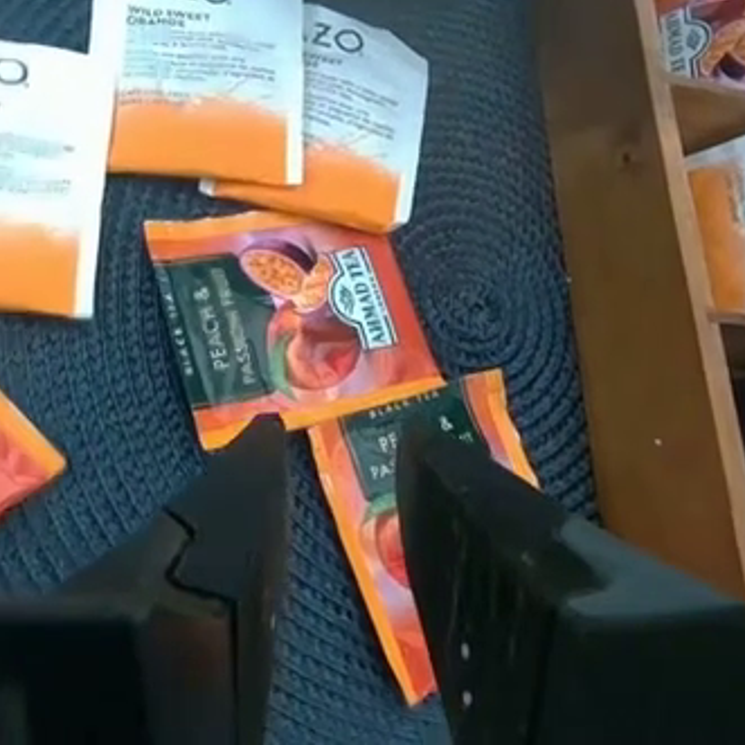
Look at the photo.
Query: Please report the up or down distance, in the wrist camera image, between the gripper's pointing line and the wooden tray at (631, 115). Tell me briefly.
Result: 40 mm up in the tool frame.
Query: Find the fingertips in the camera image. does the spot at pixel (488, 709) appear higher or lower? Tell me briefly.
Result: The spot at pixel (488, 709) is lower in the camera image.
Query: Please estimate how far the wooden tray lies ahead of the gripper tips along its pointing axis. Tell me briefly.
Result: Around 140 mm to go.
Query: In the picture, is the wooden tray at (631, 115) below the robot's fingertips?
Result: No.
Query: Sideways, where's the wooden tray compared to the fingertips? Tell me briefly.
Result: 100 mm to the right.
